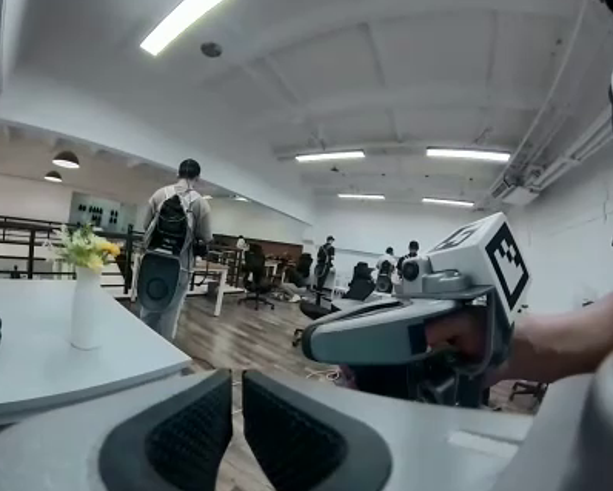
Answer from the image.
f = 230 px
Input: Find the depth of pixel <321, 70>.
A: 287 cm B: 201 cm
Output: A
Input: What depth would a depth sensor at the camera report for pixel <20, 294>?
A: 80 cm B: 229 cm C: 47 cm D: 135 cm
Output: C
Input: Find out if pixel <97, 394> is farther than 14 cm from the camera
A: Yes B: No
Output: A
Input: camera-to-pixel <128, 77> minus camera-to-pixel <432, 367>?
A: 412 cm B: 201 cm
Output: B
